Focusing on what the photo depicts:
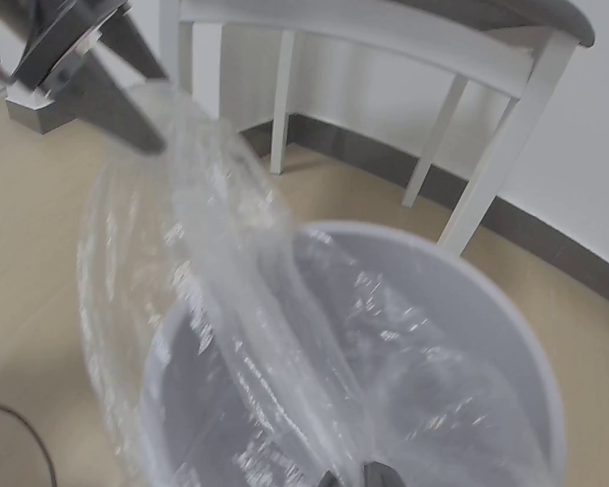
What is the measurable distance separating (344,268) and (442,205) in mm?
633

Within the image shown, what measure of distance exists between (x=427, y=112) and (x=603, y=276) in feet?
2.02

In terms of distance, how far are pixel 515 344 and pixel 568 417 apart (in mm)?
394

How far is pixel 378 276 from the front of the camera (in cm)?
21.8

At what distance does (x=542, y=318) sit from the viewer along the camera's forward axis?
1.606 ft

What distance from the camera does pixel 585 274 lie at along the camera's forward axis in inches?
22.74

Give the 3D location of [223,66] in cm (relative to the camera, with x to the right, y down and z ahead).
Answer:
(-16.3, -34.7, 56.8)

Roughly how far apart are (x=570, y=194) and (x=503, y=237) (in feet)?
0.66

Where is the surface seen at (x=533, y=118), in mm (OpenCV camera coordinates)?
(196, -123, 220)

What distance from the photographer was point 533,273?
0.59m

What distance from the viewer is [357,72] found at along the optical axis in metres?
0.71

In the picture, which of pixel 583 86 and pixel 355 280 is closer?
pixel 355 280

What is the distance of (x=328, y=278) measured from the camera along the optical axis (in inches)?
8.48

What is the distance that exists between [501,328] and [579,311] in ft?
2.02

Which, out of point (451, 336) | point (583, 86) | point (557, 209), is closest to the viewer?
point (451, 336)

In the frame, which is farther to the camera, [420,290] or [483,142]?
[483,142]

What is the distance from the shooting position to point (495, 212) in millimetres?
673

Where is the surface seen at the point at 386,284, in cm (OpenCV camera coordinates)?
(6.0, 3.0, 21.6)

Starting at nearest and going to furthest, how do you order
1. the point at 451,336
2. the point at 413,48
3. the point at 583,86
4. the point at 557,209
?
the point at 451,336 → the point at 413,48 → the point at 583,86 → the point at 557,209

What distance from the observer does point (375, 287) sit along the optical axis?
8.43 inches

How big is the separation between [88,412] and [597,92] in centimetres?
99.0

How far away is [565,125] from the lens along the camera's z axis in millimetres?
490

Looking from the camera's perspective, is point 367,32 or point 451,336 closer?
point 451,336
